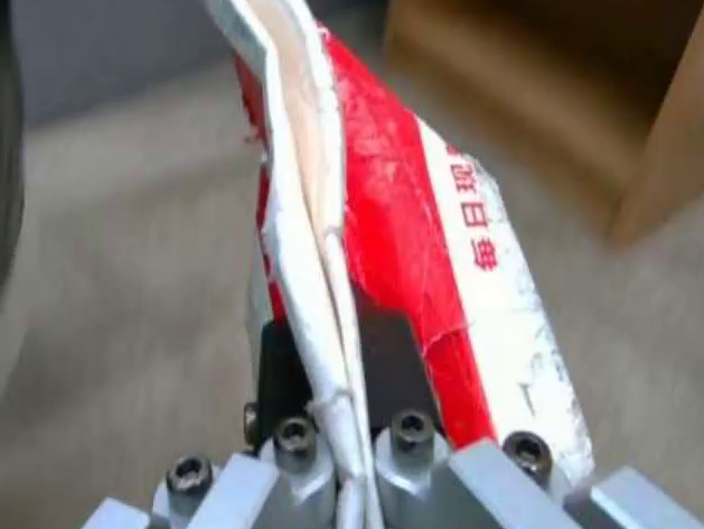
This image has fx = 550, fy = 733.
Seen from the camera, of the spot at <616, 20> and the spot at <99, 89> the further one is the spot at <616, 20>.
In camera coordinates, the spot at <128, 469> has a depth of 14.6 in.
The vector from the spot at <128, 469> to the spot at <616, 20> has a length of 32.4 in.
